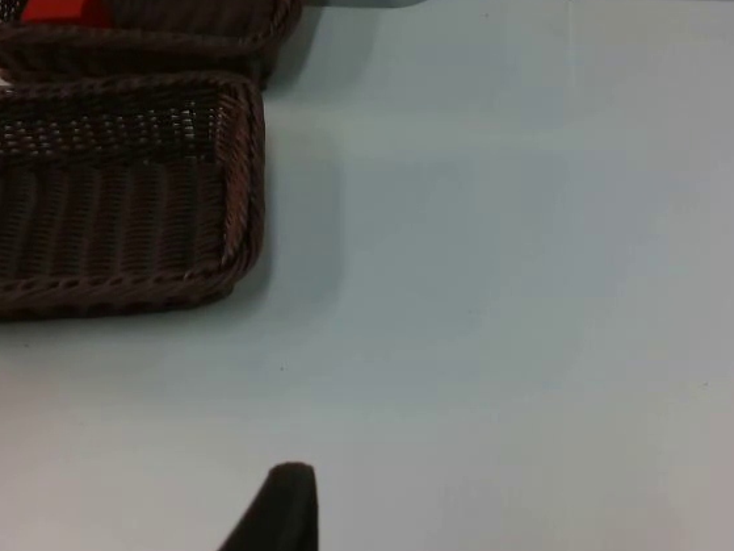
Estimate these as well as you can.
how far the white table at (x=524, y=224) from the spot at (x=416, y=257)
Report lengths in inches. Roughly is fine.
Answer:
Close to 3 inches.
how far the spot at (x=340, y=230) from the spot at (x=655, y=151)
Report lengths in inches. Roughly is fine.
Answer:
Close to 9 inches.
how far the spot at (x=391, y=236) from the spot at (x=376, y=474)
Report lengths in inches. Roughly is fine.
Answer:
Close to 7 inches.
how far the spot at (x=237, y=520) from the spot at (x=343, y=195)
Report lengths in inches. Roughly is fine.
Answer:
Close to 10 inches.
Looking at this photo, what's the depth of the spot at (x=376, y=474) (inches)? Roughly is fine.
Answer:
The spot at (x=376, y=474) sits about 16 inches away.
